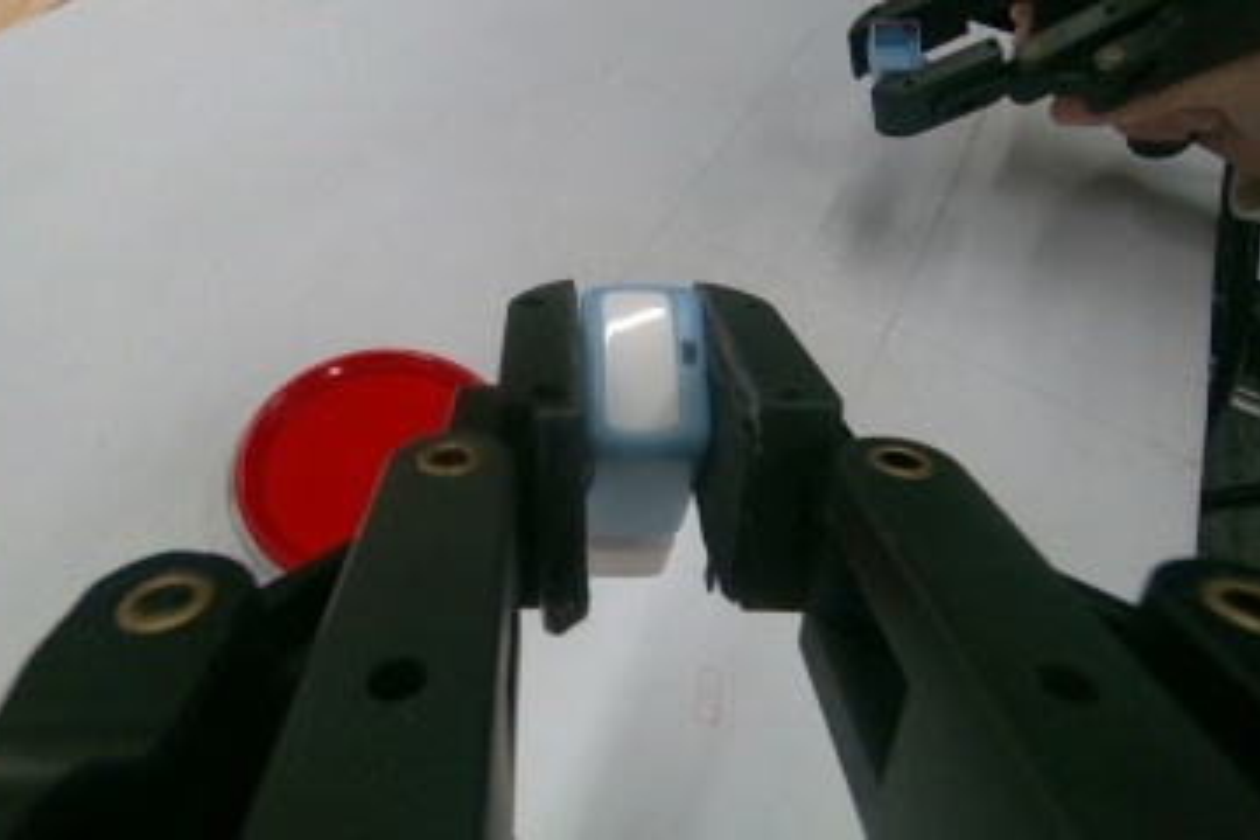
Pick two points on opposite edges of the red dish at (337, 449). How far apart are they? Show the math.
Physical size: about 7.1 cm
Opposite edges: (246, 545), (406, 350)
Apparent size = sqrt((406 - 246)^2 + (545 - 350)^2) = 252 px
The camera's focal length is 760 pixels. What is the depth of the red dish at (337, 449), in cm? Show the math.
Depth = focal length * physical size / apparent size = 760 * 7.1 / 252 = 21.4 cm
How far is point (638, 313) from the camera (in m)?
0.103
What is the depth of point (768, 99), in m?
0.352
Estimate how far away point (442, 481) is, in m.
0.075
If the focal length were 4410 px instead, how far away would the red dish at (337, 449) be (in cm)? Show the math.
Depth = focal length * physical size / apparent size = 4410 * 7.1 / 252 = 124.2 cm
